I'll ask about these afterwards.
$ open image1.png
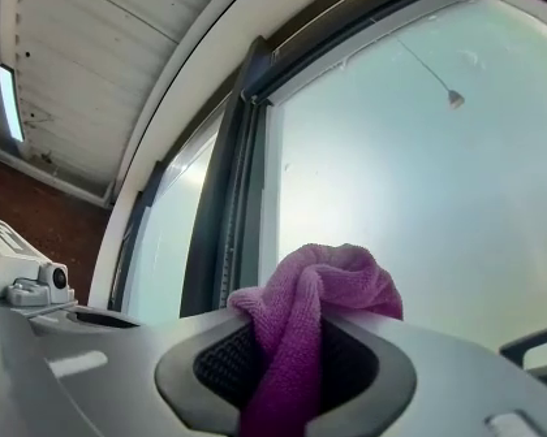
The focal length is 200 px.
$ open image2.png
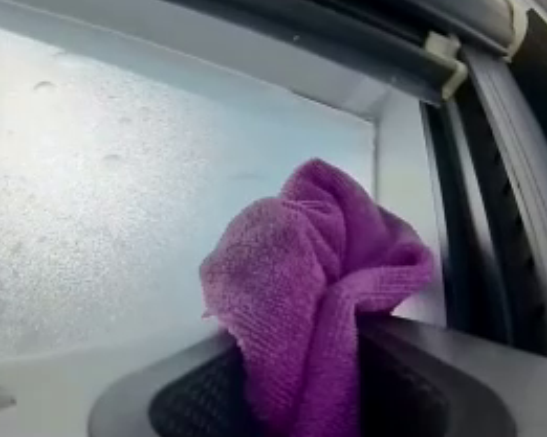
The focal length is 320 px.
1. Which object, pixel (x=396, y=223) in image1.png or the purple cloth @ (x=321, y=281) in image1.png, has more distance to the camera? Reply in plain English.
When pixel (x=396, y=223) in image1.png and the purple cloth @ (x=321, y=281) in image1.png are compared by camera distance, the farther is pixel (x=396, y=223) in image1.png.
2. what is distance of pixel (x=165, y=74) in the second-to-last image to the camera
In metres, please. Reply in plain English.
Pixel (x=165, y=74) in the second-to-last image is at a depth of 1.227 meters.
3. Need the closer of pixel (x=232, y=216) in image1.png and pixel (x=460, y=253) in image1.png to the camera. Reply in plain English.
For pixel (x=232, y=216) in image1.png versus pixel (x=460, y=253) in image1.png, closer to the camera is pixel (x=460, y=253) in image1.png.
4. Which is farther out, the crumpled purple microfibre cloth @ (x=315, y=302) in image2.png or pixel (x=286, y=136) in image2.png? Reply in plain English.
As for the crumpled purple microfibre cloth @ (x=315, y=302) in image2.png and pixel (x=286, y=136) in image2.png, the farther away is pixel (x=286, y=136) in image2.png.
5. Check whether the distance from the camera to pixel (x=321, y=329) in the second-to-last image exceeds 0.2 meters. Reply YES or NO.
NO
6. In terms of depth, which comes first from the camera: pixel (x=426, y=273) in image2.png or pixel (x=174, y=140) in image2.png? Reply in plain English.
Of pixel (x=426, y=273) in image2.png and pixel (x=174, y=140) in image2.png, the lower depth value goes to pixel (x=426, y=273) in image2.png.
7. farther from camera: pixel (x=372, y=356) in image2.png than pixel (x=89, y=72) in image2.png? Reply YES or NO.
NO
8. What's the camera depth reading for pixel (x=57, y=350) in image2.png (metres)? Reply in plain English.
Looking through the camera, pixel (x=57, y=350) in image2.png is about 0.137 meters away.
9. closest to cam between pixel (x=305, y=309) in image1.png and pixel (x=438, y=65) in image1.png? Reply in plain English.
Of the two, pixel (x=305, y=309) in image1.png and pixel (x=438, y=65) in image1.png, the one nearest the camera is pixel (x=305, y=309) in image1.png.
